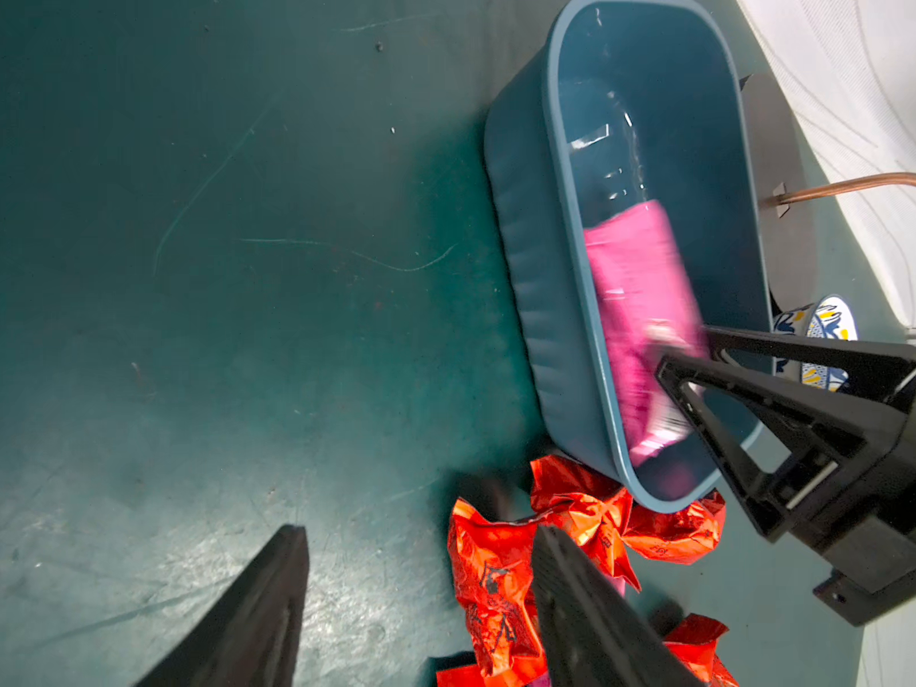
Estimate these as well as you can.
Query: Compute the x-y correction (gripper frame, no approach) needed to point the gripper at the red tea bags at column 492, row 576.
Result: To line the gripper up with the red tea bags at column 492, row 576 in its own frame, it should move 3.3 cm right and 9.0 cm down.
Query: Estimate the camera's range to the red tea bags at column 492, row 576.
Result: The camera sees the red tea bags at column 492, row 576 at a depth of 18.3 cm.
